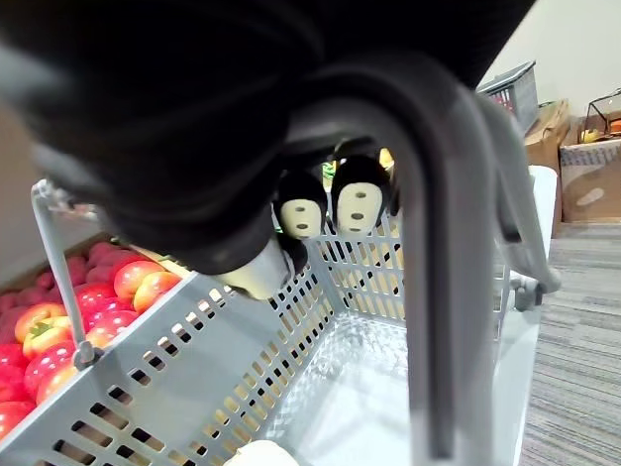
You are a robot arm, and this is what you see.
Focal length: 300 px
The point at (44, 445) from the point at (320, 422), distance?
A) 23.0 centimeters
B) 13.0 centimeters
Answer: A)
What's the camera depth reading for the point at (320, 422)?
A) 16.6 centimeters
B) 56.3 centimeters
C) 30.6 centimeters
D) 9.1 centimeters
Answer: C)
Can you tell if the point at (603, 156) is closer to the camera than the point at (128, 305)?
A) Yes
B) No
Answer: B)
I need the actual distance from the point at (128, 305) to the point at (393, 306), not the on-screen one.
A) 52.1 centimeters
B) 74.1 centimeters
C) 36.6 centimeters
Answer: C)
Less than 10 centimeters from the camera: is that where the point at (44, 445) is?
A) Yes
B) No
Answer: B)
